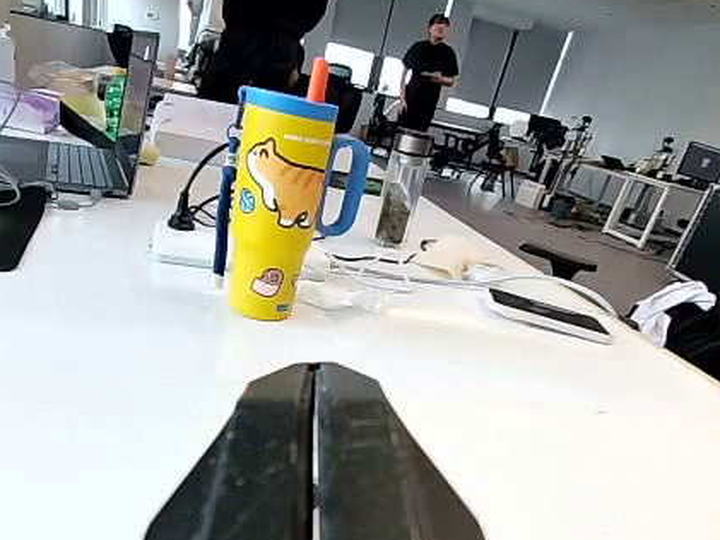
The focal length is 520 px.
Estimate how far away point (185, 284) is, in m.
0.49
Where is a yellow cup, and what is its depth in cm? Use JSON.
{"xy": [291, 142], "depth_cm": 38.0}
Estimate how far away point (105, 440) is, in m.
0.29
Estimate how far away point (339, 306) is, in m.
0.52
